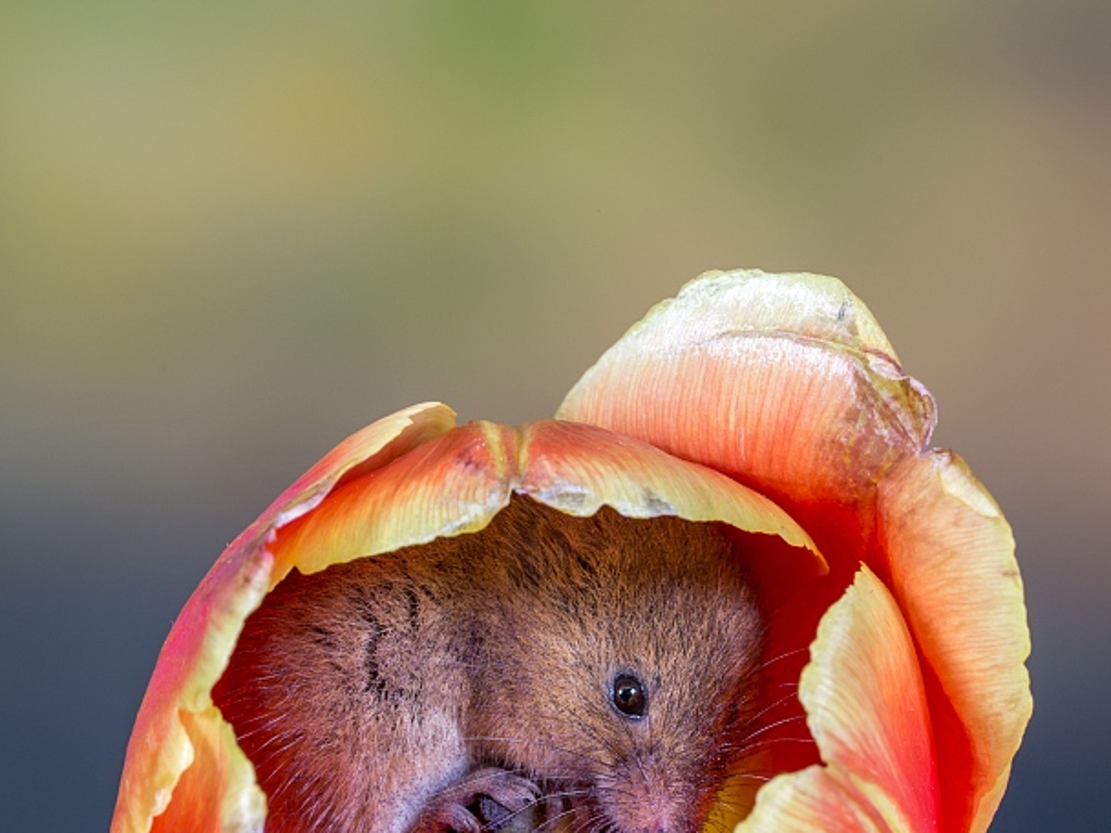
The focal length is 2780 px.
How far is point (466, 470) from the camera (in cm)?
17.4
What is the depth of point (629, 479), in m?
0.175
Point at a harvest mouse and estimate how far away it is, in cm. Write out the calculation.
Pixel: (501, 717)
Edge pixels: (251, 760), (751, 673)
Apparent span = √((751 - 251)² + (760 - 673)²) = 508 px
Real span ≈ 3.4 cm
Depth = focal length · real span / apparent span = 2780 · 3.4 / 508 = 18.6 cm
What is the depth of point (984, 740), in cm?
18.2
